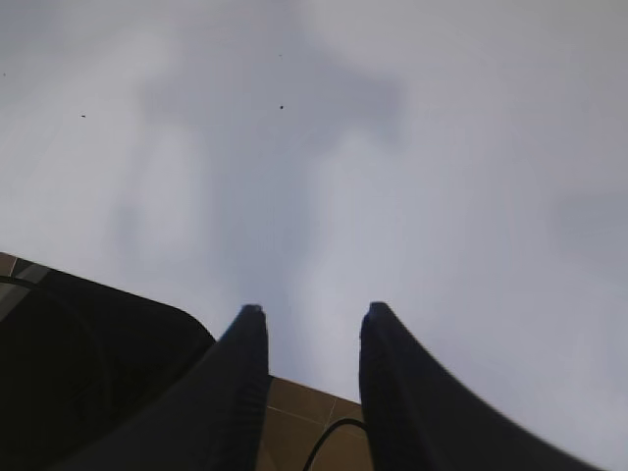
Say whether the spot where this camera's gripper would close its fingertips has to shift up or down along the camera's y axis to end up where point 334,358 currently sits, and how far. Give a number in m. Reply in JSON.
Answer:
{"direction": "down", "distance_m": 0.074}

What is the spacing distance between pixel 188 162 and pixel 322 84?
4.10 inches

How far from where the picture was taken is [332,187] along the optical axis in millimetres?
329

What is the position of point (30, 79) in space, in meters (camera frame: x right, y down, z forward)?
(-0.189, -0.091, 0.322)

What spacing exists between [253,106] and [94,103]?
0.106 metres

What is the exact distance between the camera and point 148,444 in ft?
0.214

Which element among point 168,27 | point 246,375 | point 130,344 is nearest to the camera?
point 246,375

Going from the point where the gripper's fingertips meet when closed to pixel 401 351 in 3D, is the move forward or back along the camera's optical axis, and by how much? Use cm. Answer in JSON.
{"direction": "back", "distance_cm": 2.9}

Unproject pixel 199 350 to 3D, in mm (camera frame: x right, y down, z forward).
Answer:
(-86, 99, 355)

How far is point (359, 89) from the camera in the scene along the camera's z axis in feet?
1.065

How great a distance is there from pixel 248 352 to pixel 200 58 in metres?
0.273

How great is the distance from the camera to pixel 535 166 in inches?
12.95

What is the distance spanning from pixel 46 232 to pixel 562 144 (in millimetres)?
355

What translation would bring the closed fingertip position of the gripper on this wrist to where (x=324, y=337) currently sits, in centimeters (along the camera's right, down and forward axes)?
(0.7, 5.8, 21.5)

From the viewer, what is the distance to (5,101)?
323 mm

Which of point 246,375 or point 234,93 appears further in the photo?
point 234,93

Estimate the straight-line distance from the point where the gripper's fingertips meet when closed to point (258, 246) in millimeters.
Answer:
213

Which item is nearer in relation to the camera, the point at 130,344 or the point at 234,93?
the point at 234,93

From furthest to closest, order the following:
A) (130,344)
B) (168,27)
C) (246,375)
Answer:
(130,344) → (168,27) → (246,375)

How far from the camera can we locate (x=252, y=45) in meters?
0.322

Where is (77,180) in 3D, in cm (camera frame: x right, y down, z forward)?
(-16.1, -2.5, 32.7)

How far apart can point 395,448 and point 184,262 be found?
0.888 ft

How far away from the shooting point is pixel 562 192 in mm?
330

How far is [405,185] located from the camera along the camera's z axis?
32.9 centimetres

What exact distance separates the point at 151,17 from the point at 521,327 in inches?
12.86

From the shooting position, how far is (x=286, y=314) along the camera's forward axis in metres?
0.334

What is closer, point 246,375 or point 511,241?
point 246,375
